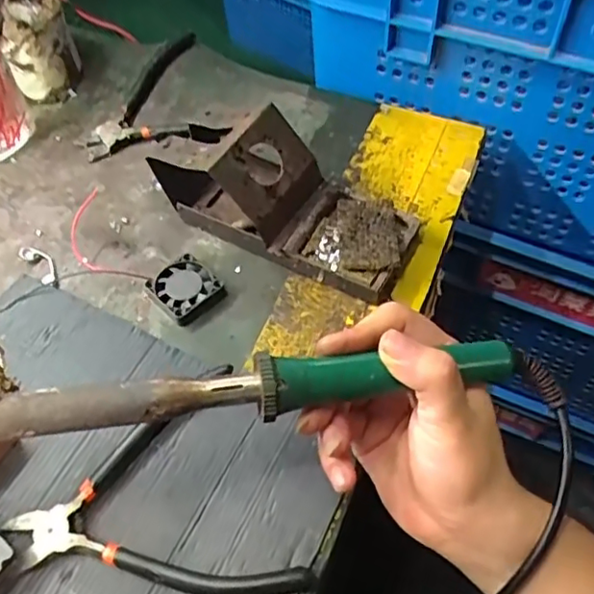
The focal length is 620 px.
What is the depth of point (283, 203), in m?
0.39
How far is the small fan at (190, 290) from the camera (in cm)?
41.9
